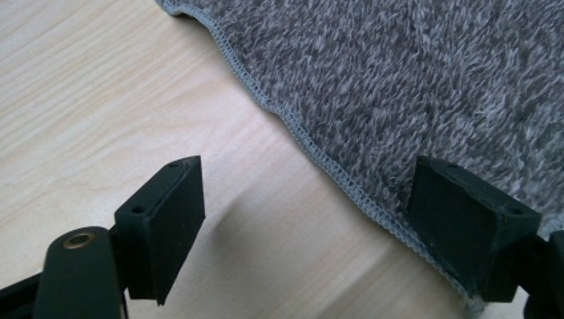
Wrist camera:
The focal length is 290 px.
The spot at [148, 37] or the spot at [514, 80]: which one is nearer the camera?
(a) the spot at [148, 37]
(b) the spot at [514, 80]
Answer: (b)
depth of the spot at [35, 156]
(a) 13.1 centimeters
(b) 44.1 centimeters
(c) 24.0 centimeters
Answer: (a)
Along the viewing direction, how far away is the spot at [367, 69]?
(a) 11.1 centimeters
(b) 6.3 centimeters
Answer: (a)
